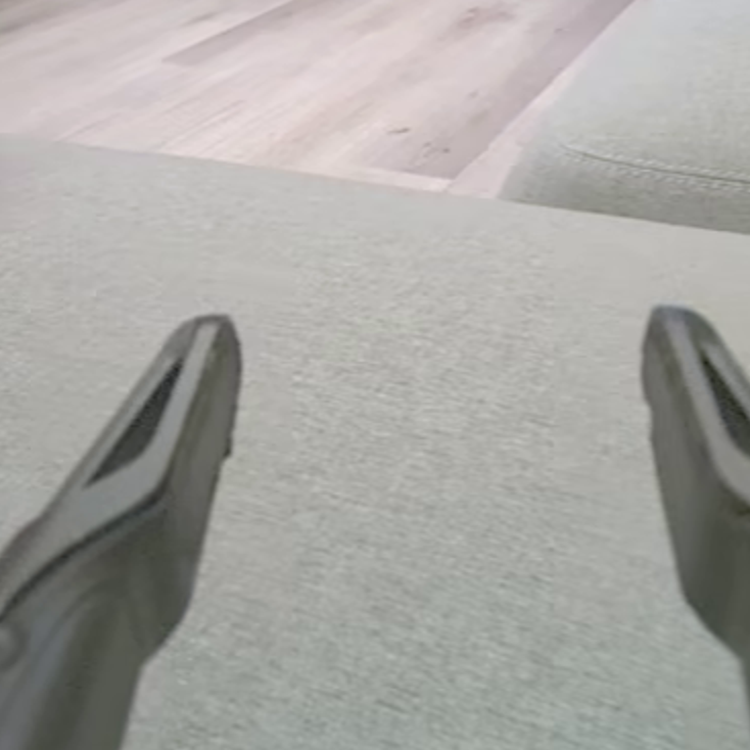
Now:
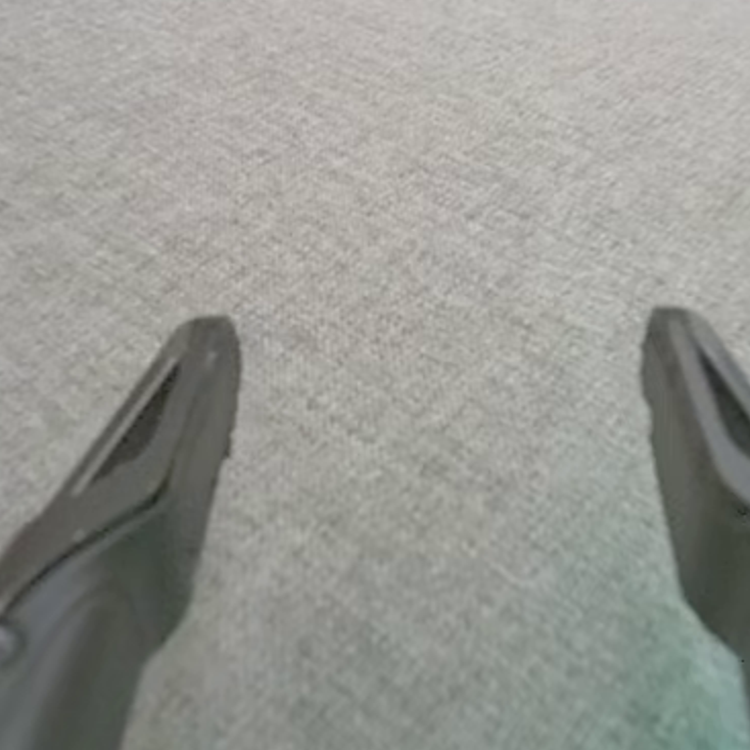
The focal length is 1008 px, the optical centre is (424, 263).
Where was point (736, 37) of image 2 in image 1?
[495, 247]
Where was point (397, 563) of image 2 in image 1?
[394, 550]
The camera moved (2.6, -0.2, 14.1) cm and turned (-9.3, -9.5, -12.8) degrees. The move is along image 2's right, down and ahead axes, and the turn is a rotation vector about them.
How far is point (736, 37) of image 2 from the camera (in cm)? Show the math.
Match in image 1: (495, 247)
Lens distortion: small
Without the rotation = (495, 247) rotated by (9.3, 9.5, 12.8) degrees = (688, 116)
Shift in y = 116 - 37 = 79 px
Pixels from centre = 116 - 263 = -147 px
Depth = (focal length * move down - pixels from centre * move ahead) / shift = (1008 * (-0.2) - (-147) * 14.1) / 79 = (-201.6 - (-2072.7)) / 79 = 1871.1 / 79 = 23.7 cm
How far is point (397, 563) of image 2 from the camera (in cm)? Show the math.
Match in image 1: (394, 550)
Lens distortion: small
Without the rotation = (394, 550) rotated by (9.3, 9.5, 12.8) degrees = (516, 386)
Shift in y = 386 - 563 = -177 px
Pixels from centre = 386 - 263 = 123 px
Depth = (focal length * move down - pixels from centre * move ahead) / shift = (1008 * (-0.2) - 123 * 14.1) / (-177) = (-201.6 - 1734.3) / (-177) = -1935.9 / (-177) = 10.9 cm
